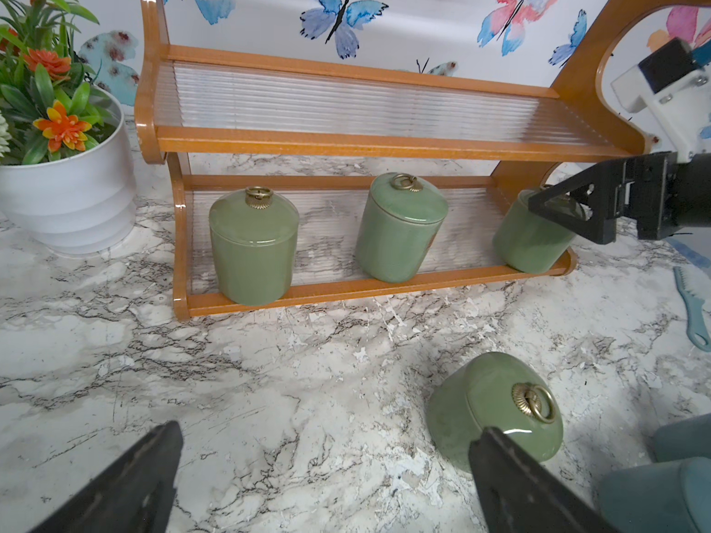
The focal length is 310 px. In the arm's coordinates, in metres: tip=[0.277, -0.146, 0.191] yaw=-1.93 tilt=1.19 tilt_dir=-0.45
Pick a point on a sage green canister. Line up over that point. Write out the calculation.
Sage green canister: at (495, 392)
Spot straight below the gripper: (275, 502)
Gap right in the image ≈ 0.148 m
Gap up in the image ≈ 0.056 m
Image right, in the arm's axes = (cos(yaw), sin(yaw)) = (cos(-1.93), sin(-1.93)) = (-0.352, -0.936)
Image up, in the arm's axes = (-sin(yaw), cos(yaw)) = (0.936, -0.352)
Move = gap right · image right + gap up · image up = 0.148 · (-0.352, -0.936) + 0.056 · (0.936, -0.352) = (0.000, -0.158) m
Target = tip + move = (0.277, -0.146) + (0.000, -0.158) = (0.277, -0.304) m
Length of the move = √(0.000² + (-0.158)²) = 0.158 m
Already lined up (within 0.02 m)? 0.158 ≥ 0.02, so no
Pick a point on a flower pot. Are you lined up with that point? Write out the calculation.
Flower pot: at (66, 199)
Spot straight below the gripper: (275, 502)
Gap right in the image ≈ -0.196 m
Gap up in the image ≈ 0.181 m
Image right, in the arm's axes = (cos(yaw), sin(yaw)) = (cos(-1.93), sin(-1.93)) = (-0.352, -0.936)
Image up, in the arm's axes = (-sin(yaw), cos(yaw)) = (0.936, -0.352)
Move = gap right · image right + gap up · image up = -0.196 · (-0.352, -0.936) + 0.181 · (0.936, -0.352) = (0.238, 0.120) m
Target = tip + move = (0.277, -0.146) + (0.238, 0.120) = (0.515, -0.026) m
Length of the move = √(0.238² + 0.120²) = 0.267 m
Lined up (within 0.02 m)? 0.267 ≥ 0.02, so no
